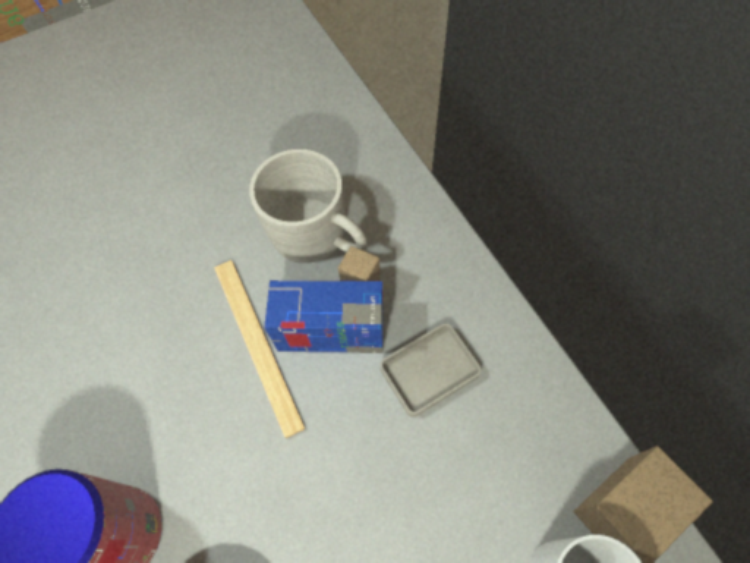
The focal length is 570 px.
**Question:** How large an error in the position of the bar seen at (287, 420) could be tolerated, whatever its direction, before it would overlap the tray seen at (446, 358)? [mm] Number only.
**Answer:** 81

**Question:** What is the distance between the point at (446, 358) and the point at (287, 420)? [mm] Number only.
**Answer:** 149

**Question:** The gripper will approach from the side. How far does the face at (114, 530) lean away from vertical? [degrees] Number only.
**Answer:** 0

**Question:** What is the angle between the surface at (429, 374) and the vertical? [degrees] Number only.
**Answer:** 90

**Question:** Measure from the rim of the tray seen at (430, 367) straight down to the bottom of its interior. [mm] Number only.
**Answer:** 11

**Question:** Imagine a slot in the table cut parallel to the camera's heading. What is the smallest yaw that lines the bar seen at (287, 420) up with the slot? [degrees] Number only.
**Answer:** 23

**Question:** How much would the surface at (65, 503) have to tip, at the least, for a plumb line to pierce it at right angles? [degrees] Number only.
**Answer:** 0

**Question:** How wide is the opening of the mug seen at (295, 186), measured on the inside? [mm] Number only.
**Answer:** 74

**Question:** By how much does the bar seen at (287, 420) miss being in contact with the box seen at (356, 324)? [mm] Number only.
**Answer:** 5

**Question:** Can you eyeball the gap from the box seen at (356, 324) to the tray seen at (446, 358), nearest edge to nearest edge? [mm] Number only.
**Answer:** 8

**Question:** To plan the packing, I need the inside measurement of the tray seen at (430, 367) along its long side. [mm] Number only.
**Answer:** 71

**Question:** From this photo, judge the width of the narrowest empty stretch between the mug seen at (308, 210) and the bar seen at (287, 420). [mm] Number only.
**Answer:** 42

